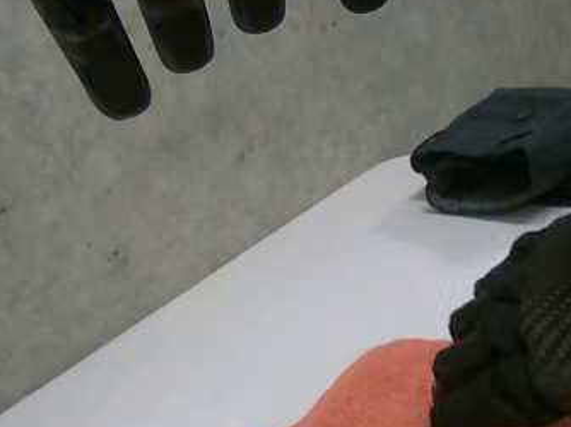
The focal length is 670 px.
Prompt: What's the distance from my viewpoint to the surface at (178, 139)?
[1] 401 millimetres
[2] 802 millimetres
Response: 2

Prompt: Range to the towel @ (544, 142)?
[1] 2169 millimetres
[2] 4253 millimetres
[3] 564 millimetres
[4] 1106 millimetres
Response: 3

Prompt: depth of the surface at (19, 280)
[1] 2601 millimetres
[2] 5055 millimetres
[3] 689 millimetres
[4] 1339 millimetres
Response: 3

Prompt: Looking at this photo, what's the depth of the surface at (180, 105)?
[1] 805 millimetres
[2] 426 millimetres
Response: 1

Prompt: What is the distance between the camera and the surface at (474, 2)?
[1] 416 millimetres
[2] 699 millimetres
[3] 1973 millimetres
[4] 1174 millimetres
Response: 4

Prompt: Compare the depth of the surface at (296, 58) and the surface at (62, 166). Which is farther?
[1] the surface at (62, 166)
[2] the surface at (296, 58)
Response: 2

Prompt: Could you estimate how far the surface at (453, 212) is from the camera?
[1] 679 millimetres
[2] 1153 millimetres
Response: 1

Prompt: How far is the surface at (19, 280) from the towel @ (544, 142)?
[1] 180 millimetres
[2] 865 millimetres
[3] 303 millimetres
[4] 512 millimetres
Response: 4

